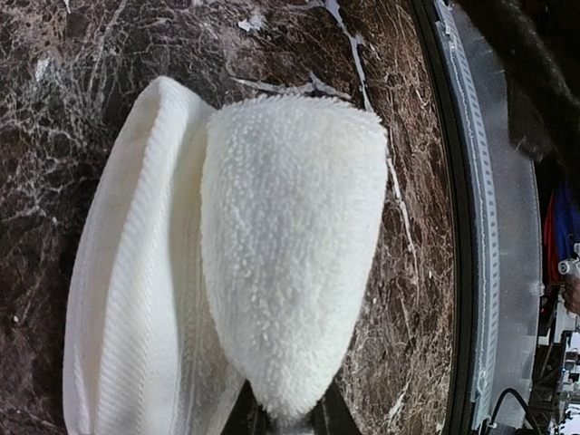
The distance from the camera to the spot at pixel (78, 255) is 70 mm.
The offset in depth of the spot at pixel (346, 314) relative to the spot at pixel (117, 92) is -23 mm.
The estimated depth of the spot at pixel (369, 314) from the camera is 152 mm.
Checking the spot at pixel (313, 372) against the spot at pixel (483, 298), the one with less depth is the spot at pixel (313, 372).
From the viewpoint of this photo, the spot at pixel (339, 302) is 65 mm away.
